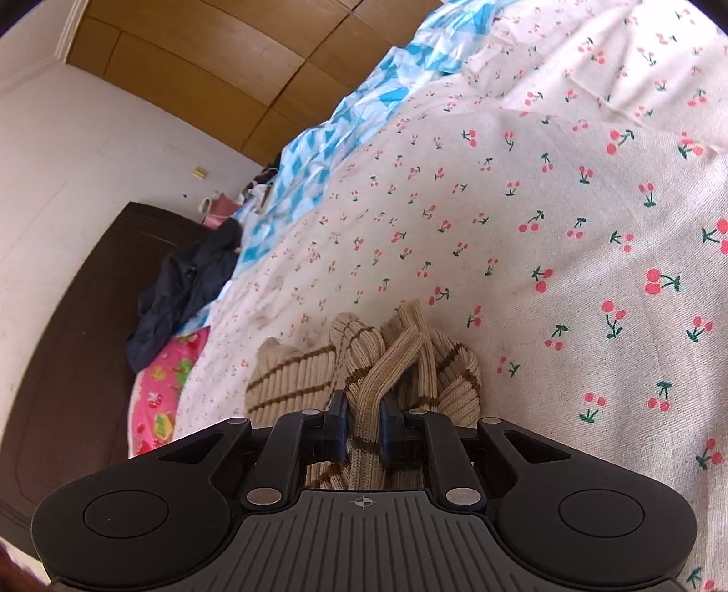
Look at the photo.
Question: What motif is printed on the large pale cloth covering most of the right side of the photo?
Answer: It is printed with small red cherries with green stems and leaves.

Question: Camera-to-spot at (104, 347) range? Use a full sentence.
Answer: From the viewpoint of this photo, the spot at (104, 347) is 93.9 cm away.

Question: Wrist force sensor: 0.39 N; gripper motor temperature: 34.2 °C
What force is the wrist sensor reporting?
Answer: The wrist sensor is reporting a force of 0.39 N.

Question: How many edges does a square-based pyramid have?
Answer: A square-based pyramid has eight edges.

Question: Guess how far the spot at (435, 302) is from the lens. Use a full sentence.
Answer: The range from the camera to the spot at (435, 302) is 22.6 cm.

Question: As seen in the photo, which lies farther from the camera: the sheet @ (546, 228) or the spot at (410, 280)? Use a full sentence.
Answer: Between the sheet @ (546, 228) and the spot at (410, 280), the object deeper in the scene is the spot at (410, 280).

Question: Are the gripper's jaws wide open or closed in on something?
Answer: The jaws are closed in, pinching what lies between them.

Question: How far away from the viewer does the spot at (345, 197) sit? Use a full sentence.
Answer: Relative to the camera, the spot at (345, 197) sits at a depth of 40.3 cm.

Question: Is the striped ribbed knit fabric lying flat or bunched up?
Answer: Bunched up

